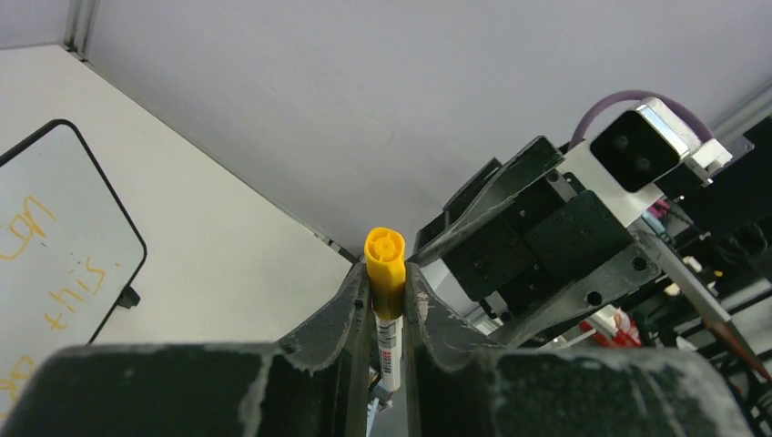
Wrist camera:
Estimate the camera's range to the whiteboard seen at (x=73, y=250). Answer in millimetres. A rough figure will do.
409 mm

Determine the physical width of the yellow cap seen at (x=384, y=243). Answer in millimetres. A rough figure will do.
11 mm

